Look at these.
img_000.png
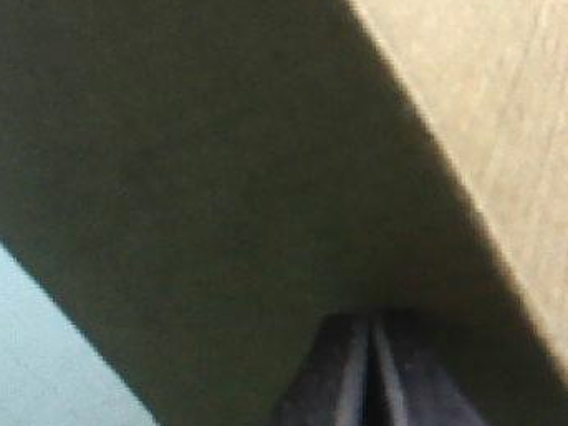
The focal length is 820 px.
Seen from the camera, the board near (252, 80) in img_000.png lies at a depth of 11 centimeters.
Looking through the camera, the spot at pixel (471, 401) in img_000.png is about 12 centimeters away.
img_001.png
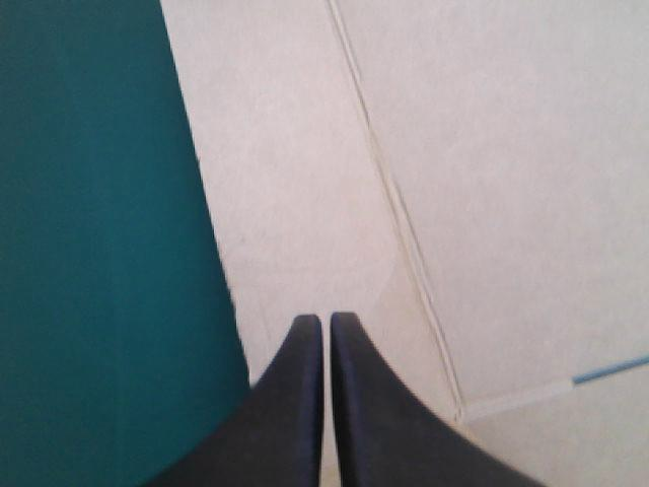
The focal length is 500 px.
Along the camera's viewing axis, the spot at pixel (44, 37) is 36 centimeters out.
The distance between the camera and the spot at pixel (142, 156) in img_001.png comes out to 32 centimeters.
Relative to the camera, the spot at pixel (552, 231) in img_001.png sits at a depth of 27 centimeters.
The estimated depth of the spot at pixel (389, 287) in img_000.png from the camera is 12 centimeters.
